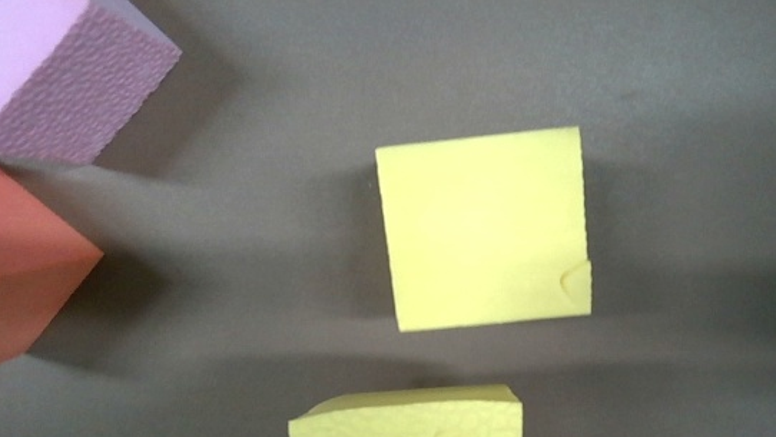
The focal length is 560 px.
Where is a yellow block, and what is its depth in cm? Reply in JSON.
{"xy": [483, 212], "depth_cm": 17.5}
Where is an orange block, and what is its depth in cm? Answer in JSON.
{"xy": [40, 258], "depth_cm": 19.7}
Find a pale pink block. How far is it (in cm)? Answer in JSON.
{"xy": [76, 55], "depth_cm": 16.8}
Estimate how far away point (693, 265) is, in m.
0.242
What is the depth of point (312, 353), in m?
0.243
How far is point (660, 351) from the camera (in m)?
0.249
